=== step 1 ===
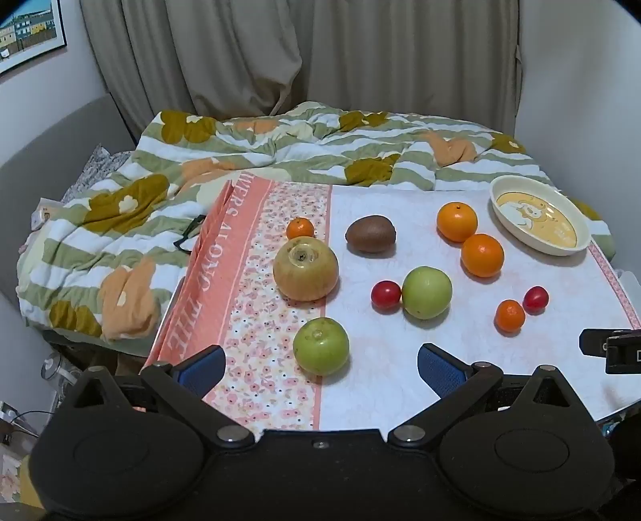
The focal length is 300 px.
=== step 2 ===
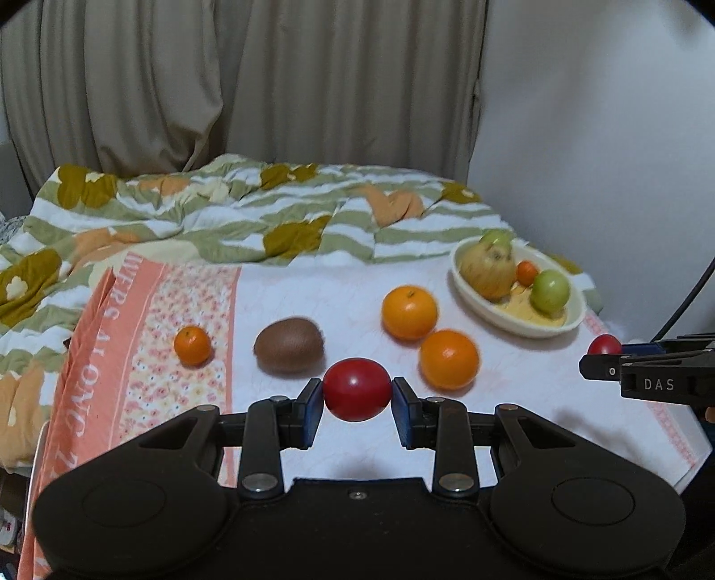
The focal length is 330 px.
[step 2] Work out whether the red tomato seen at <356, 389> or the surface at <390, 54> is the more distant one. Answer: surface at <390, 54>
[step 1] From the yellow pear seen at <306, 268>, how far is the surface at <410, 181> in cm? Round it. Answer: 57
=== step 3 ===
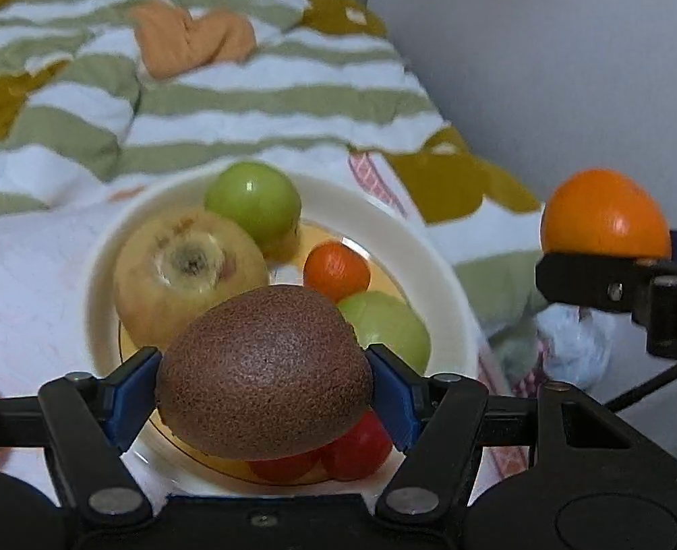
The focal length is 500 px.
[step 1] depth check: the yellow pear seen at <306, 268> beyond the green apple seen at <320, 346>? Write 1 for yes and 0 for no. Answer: 1
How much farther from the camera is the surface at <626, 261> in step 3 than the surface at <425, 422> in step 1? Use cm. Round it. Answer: 7
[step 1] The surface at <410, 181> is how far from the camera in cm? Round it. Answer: 74
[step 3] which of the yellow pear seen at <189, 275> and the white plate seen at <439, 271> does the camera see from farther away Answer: white plate
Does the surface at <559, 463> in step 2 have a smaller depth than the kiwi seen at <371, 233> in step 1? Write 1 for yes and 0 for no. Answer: 1
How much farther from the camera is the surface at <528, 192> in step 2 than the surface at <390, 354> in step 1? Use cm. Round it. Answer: 78
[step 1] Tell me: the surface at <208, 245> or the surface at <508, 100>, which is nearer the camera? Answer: surface at <208, 245>
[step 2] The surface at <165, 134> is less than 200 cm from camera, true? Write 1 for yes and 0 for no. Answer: 1
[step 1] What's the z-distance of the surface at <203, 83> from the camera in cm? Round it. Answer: 114
